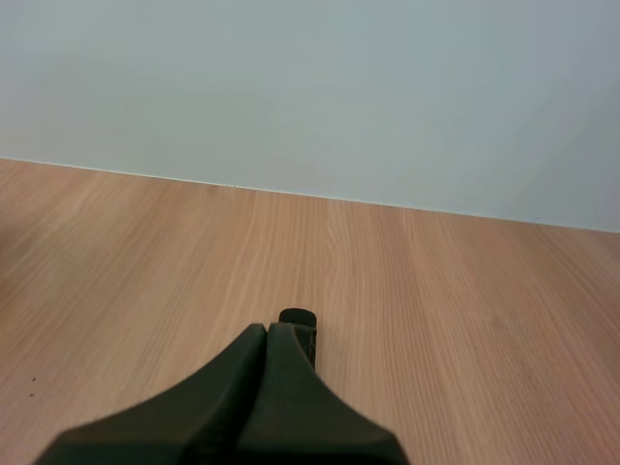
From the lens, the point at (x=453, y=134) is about 15.0 in away.
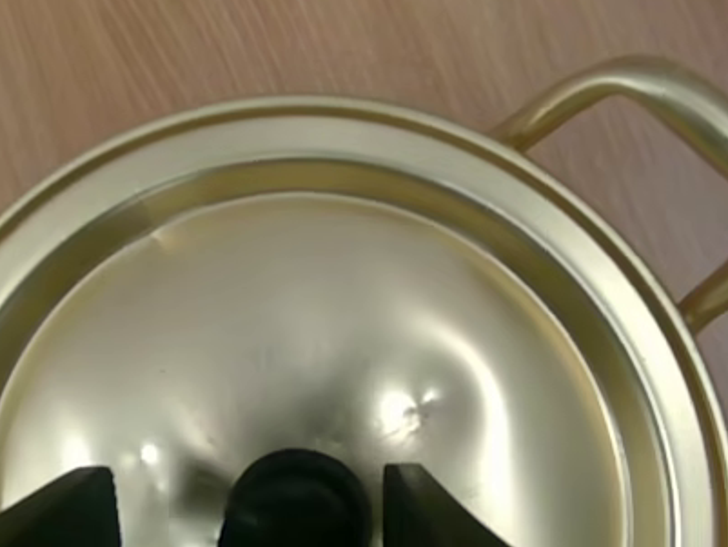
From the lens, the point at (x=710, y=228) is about 8.5 in away.
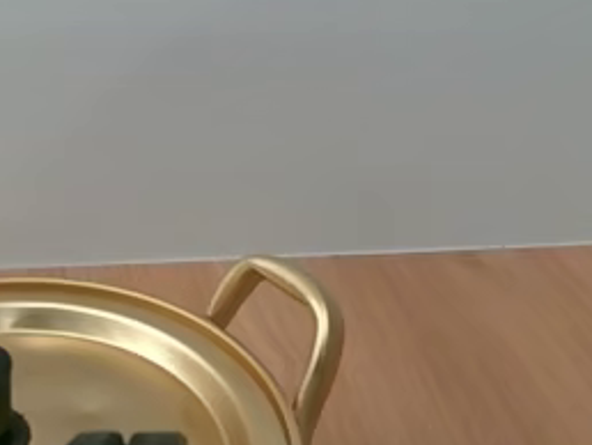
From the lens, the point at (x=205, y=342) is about 10.3 in away.
